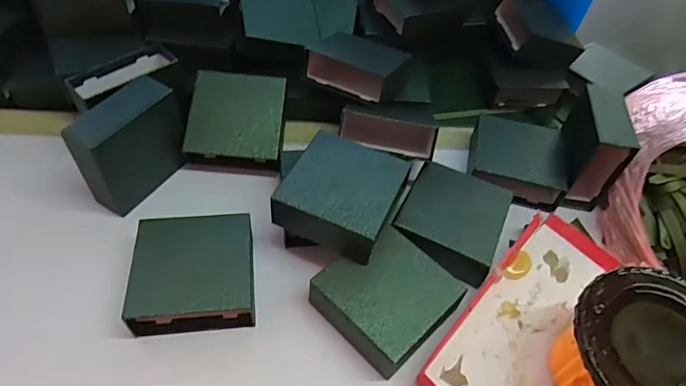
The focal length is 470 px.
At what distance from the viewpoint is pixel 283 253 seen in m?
0.425

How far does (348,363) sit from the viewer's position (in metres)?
0.366

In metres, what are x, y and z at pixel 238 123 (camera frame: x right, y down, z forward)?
(-0.103, -0.068, 0.462)

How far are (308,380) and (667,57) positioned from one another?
71.1 centimetres

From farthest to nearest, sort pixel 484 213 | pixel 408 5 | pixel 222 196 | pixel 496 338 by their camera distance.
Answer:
pixel 408 5, pixel 222 196, pixel 484 213, pixel 496 338

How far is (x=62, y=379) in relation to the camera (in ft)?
1.442

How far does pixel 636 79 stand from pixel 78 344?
70.3 centimetres

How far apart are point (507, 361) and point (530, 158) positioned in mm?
211

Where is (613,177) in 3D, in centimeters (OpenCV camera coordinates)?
(26.0, -1.5, 45.1)

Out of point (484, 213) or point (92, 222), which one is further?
point (92, 222)

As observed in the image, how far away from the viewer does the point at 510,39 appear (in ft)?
1.885

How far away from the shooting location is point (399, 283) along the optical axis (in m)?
0.376

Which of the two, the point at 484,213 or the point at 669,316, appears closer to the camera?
the point at 669,316

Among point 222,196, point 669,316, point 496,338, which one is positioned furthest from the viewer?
point 222,196

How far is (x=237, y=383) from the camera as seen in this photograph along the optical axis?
0.353m

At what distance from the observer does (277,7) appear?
0.511m

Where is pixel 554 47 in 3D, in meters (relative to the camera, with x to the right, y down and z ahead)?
(0.258, -0.178, 0.571)

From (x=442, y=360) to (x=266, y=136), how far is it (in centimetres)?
25.9

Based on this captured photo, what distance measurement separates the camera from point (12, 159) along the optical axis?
482 millimetres

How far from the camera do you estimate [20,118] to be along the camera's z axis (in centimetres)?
51.8

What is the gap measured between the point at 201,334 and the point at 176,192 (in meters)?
0.155

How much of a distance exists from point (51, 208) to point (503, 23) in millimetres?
564

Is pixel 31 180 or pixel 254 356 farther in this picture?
pixel 31 180
